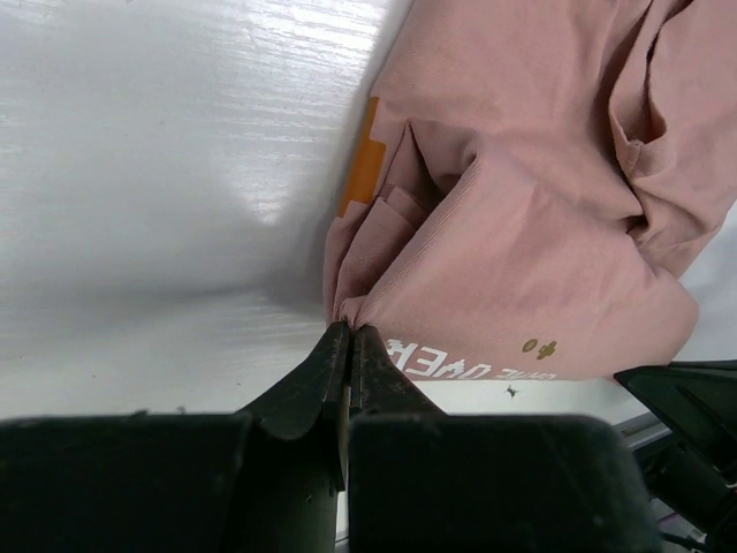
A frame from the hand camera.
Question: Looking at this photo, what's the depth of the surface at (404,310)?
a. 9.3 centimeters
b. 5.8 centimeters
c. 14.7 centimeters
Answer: c.

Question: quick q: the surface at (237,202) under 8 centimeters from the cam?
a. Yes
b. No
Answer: b.

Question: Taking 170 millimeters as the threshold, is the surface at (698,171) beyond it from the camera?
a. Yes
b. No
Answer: a.

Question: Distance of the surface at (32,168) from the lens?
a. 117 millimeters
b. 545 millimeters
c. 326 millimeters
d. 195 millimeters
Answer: a.

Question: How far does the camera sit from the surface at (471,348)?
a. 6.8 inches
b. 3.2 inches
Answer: a.

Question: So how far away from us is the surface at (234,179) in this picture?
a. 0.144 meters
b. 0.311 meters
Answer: a.

